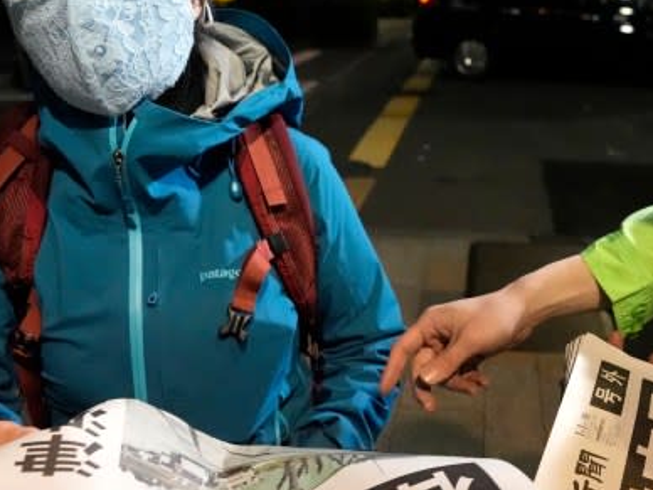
Distance from camera to the blue hooded jacket @ (x=148, y=283): does it exceed 100 centimeters?
[A] No [B] Yes
Answer:
A
Where along the depth axis is the patterned face mask @ (x=106, y=39), counting from the camera?
[A] 144 centimeters [B] 74 centimeters [C] 544 centimeters [D] 280 centimeters
Answer:
B
From where the camera stands, is pixel (x=637, y=455) or pixel (x=177, y=386) closer?
[A] pixel (x=177, y=386) [B] pixel (x=637, y=455)
Answer:
B
From this vantage point, how far off is pixel (x=83, y=76)?
[A] 155 centimeters [B] 108 centimeters [C] 52 centimeters [D] 75 centimeters
Answer:
D
Is pixel (x=137, y=186) less than 100 centimeters from the camera?
[A] No [B] Yes
Answer:
B
